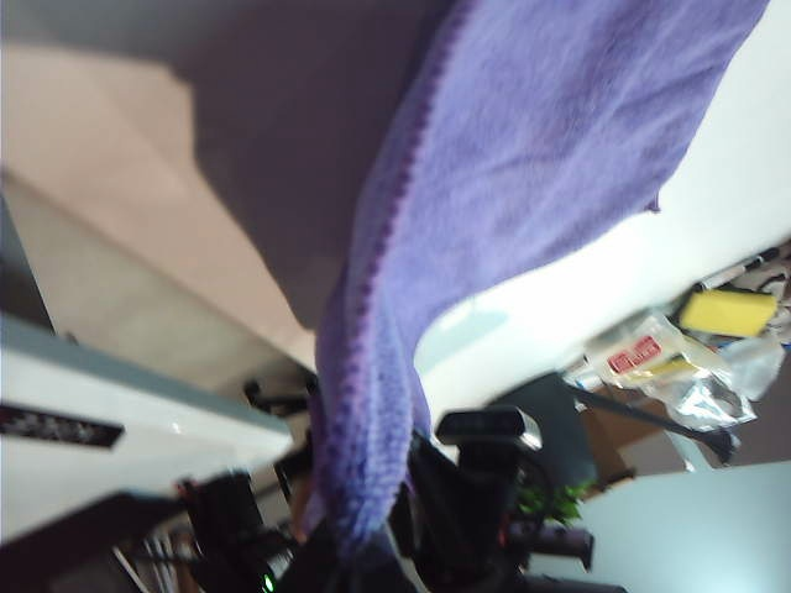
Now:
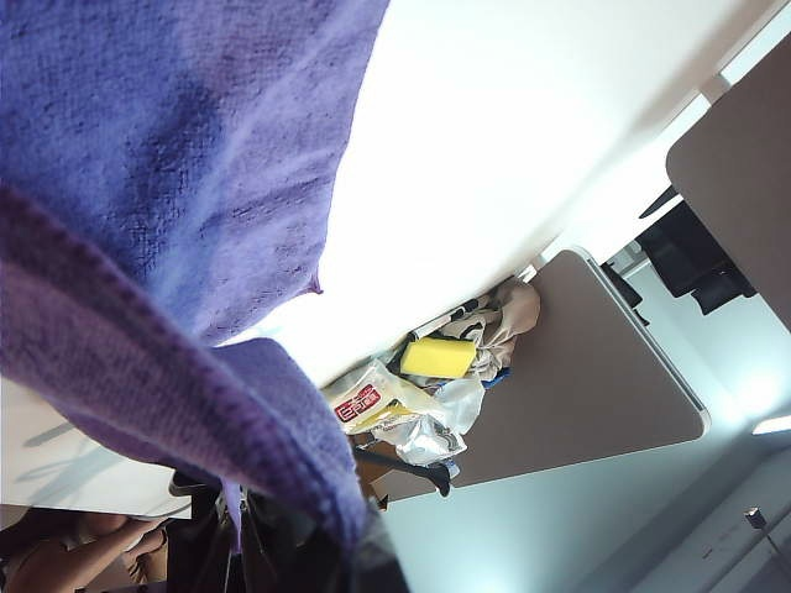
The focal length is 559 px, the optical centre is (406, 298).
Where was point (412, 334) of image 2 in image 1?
[699, 284]
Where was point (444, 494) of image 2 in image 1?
[721, 463]
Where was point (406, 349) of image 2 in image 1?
[688, 301]
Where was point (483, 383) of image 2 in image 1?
[782, 345]
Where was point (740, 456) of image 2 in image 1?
out of view
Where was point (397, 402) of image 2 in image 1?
[680, 356]
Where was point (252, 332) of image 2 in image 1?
[576, 256]
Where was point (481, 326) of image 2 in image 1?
[784, 278]
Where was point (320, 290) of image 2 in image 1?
[657, 209]
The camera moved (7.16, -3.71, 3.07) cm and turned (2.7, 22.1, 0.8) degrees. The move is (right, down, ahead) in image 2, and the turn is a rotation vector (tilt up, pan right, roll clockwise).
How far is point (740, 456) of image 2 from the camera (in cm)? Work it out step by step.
In image 1: out of view, so can't triangulate
Depth ≈ 556.2 cm
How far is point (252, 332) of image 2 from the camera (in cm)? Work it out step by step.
In image 1: (576, 256)
Lens distortion: small
Without the rotation = (576, 256) rotated by (-2.7, -22.1, -0.8) degrees = (355, 283)
Disparity in x = 355 − 252 = 103 px
Pixels from centre = 355 − 406 = -51 px
Depth = (focal length × move right − pixels from centre × move ahead) / disparity = (559 × 7.16 − (-51) × 3.07) / 103 = (4002.44 − (-156.57)) / 103 = 4159.01 / 103 = 40.4 cm
